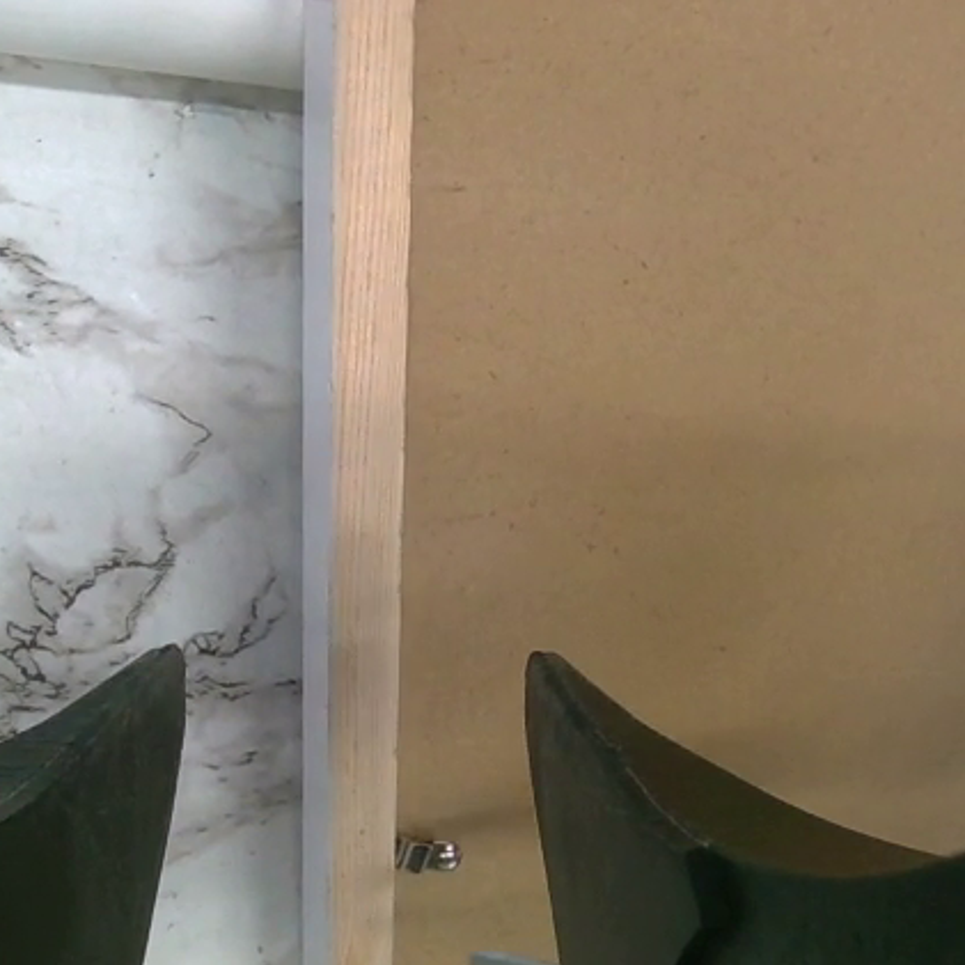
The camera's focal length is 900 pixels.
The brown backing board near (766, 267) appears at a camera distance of 8.0 inches.
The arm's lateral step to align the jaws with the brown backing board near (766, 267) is 3.6 inches to the right.
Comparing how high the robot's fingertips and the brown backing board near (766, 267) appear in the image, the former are lower.
